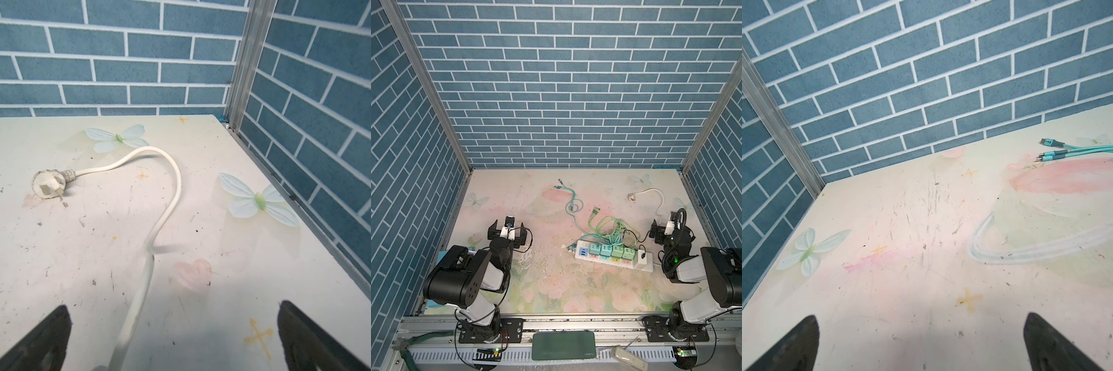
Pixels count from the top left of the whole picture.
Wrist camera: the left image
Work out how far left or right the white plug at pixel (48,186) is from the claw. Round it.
For the white plug at pixel (48,186): 14 cm to the left.

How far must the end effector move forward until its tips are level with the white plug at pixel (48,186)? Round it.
Around 16 cm forward.

